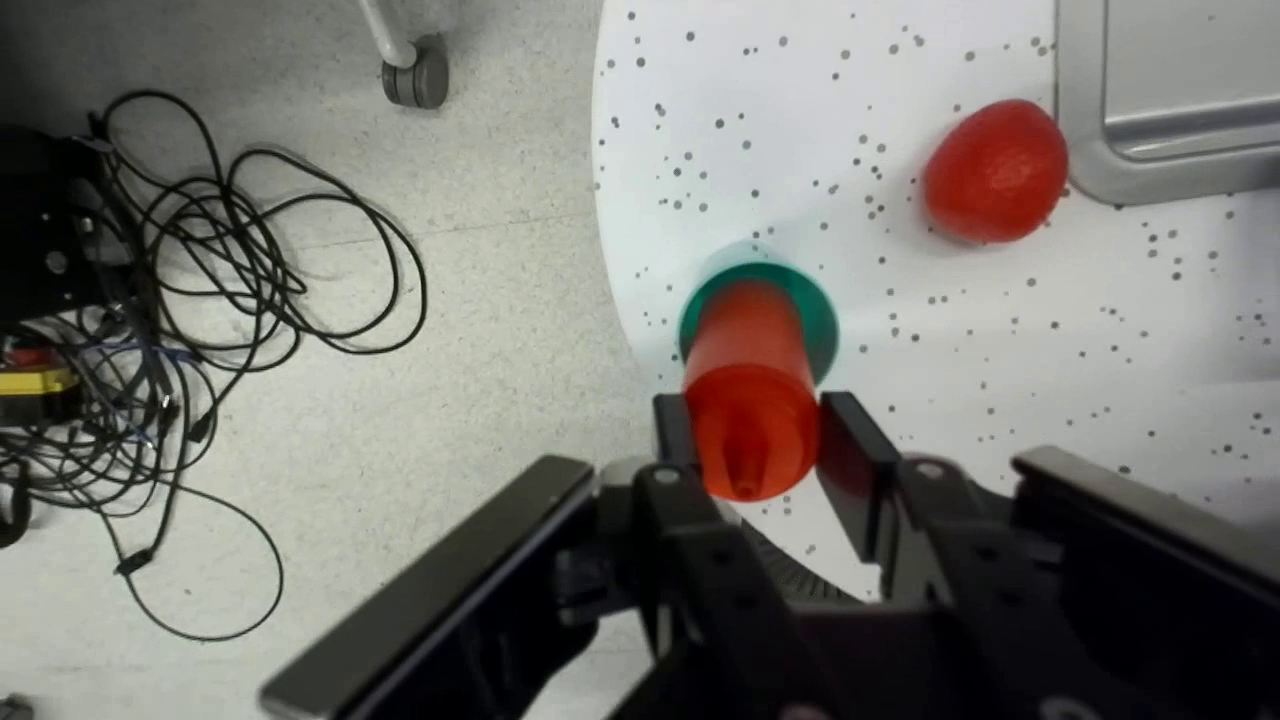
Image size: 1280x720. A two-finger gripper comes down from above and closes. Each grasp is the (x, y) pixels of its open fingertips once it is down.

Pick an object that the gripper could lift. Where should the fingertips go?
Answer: [[902, 148], [1069, 189]]

